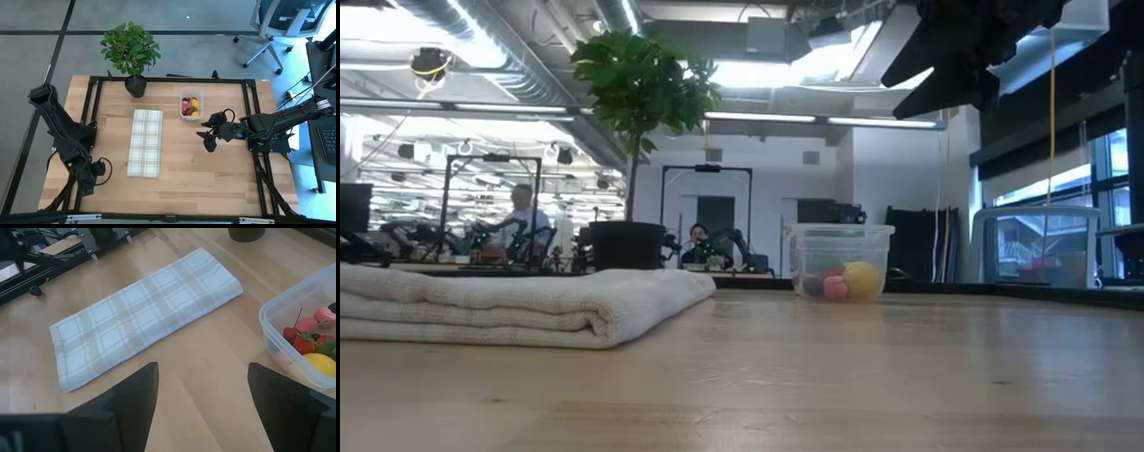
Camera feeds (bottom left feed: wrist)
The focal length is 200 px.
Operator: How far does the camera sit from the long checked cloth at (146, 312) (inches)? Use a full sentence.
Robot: The long checked cloth at (146, 312) is at a depth of 14.9 in.
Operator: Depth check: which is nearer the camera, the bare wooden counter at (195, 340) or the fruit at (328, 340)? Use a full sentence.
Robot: Looking at the bare wooden counter at (195, 340) and the fruit at (328, 340), what sits nearer the lens is the fruit.
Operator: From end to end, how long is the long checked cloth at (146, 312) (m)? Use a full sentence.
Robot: The physical length of the long checked cloth at (146, 312) comes to roughly 0.357 m.
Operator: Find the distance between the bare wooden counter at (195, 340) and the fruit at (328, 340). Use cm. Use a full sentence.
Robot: As the crow flies, the bare wooden counter at (195, 340) to the fruit at (328, 340) is 19.3 cm.
